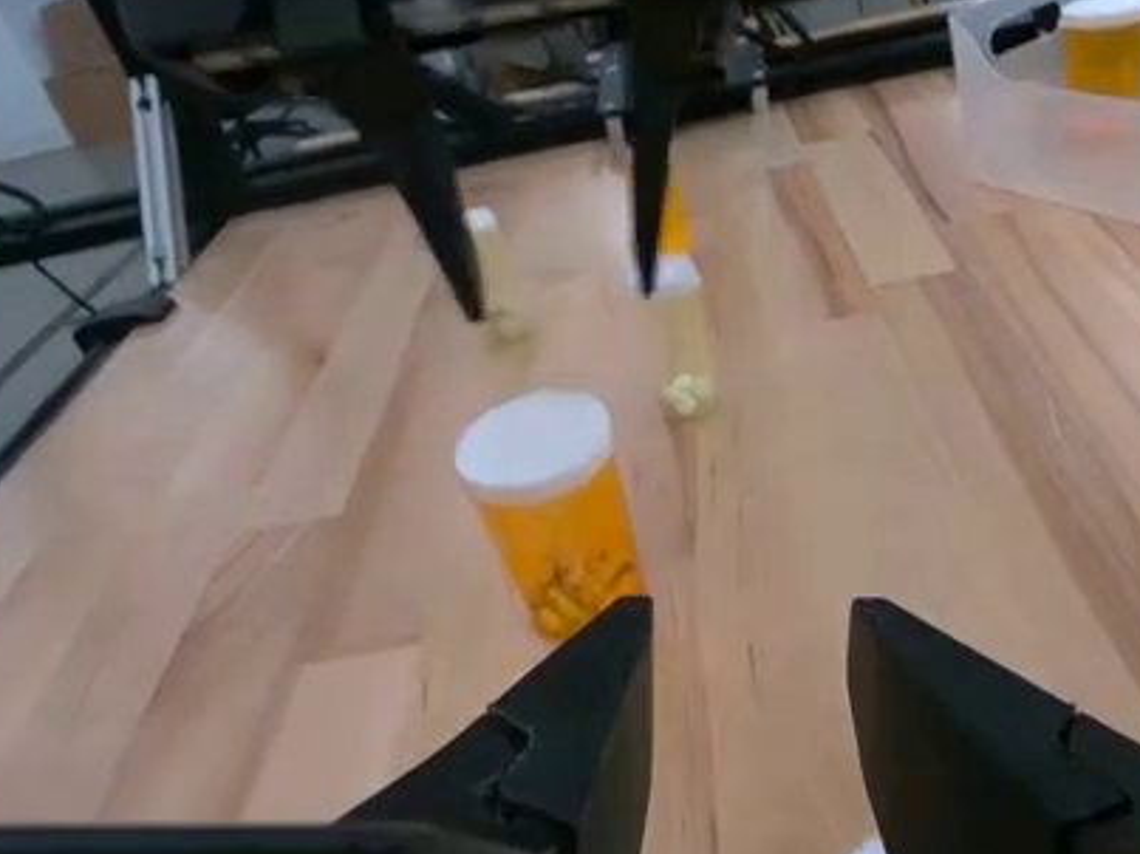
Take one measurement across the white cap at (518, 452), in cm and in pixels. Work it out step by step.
True size ≈ 4.3 cm
Endpoints: (462, 474), (610, 418)
Apparent size = √((610 − 462)² + (474 − 418)²) = 158 px
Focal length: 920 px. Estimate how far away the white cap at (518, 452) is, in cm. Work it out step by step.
Distance = focal length × true size / apparent size = 920 × 4.3 / 158 = 25.0 cm
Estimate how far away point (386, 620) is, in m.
0.308
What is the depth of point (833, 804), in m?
0.225
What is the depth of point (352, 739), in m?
0.270
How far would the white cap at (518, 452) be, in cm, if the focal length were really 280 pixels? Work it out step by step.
Distance = focal length × true size / apparent size = 280 × 4.3 / 158 = 7.6 cm
